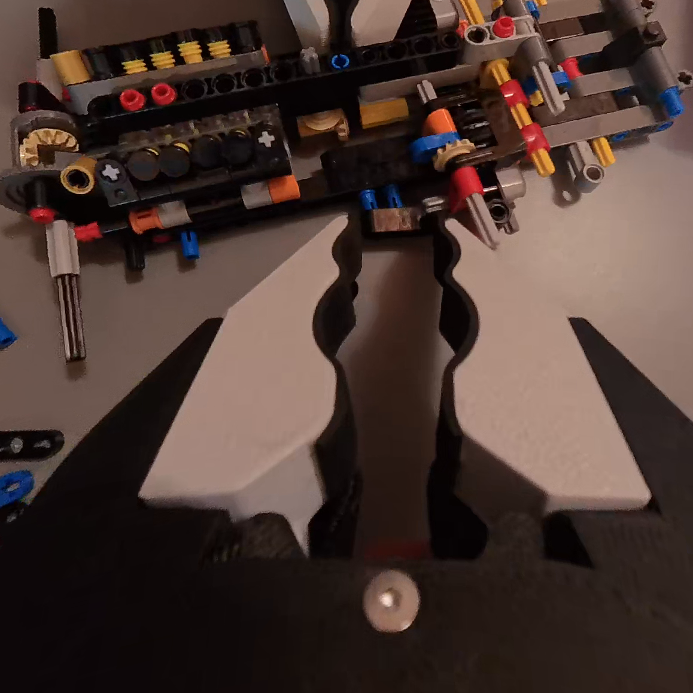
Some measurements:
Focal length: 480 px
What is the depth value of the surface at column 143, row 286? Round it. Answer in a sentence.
From the lens, the surface at column 143, row 286 is about 16 centimetres away.
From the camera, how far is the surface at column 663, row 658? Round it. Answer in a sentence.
The surface at column 663, row 658 has a depth from the camera of 5 centimetres.
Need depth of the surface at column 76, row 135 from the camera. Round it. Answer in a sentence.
The surface at column 76, row 135 appears at a camera distance of 14 centimetres.
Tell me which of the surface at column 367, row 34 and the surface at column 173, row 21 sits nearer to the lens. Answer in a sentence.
Of the surface at column 367, row 34 and the surface at column 173, row 21, the shallower in depth is the surface at column 367, row 34.
